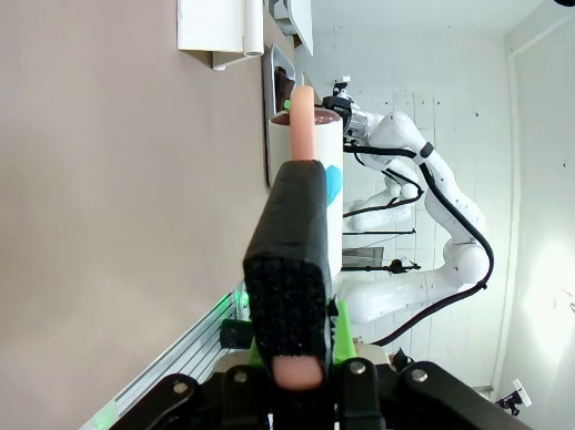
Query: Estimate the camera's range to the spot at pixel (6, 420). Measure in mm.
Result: Close to 192 mm.
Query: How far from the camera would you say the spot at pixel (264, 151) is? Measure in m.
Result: 0.897 m from the camera.
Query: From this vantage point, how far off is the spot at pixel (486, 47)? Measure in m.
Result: 3.393 m or so.
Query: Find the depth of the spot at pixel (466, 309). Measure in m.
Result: Its depth is about 3.810 m.
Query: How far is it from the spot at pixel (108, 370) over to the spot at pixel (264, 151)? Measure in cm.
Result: Around 65.5 cm.
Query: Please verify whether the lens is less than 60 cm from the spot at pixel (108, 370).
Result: yes
